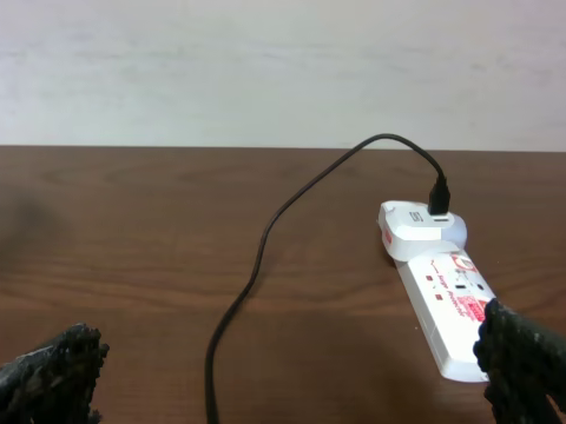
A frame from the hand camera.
* **the point at (x=56, y=170) camera distance:** 21 inches
* **farther one between the point at (x=399, y=353) and the point at (x=466, y=172):** the point at (x=466, y=172)
* **estimated depth of the point at (x=45, y=296):** 13 inches
